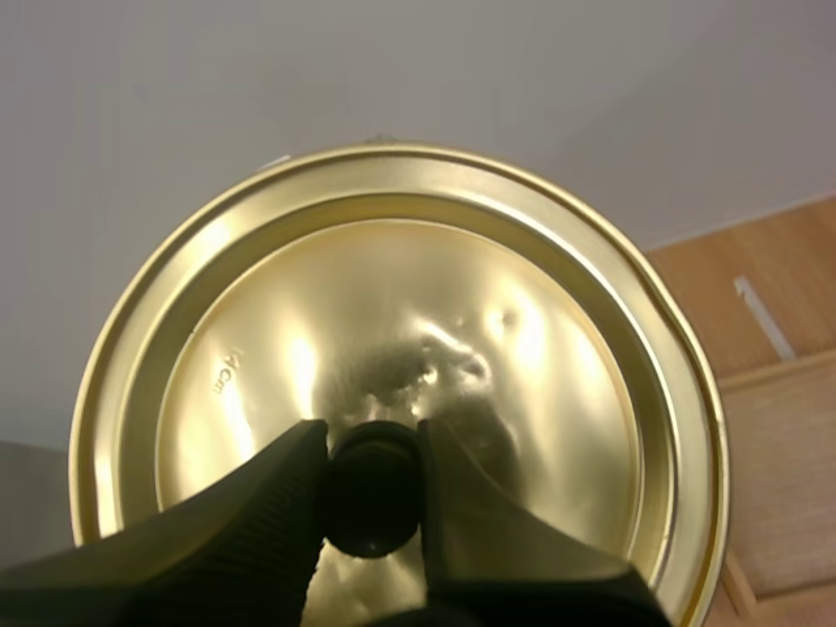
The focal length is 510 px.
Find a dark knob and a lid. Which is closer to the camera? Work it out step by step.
Dark knob: pixel (371, 497), depth ≈ 11.5 cm
Lid: pixel (457, 299), depth ≈ 14.1 cm
Compare the depths: 11.5 < 14.1
Closer: dark knob
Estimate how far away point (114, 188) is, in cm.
35.3
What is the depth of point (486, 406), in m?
0.14
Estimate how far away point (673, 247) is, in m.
0.55
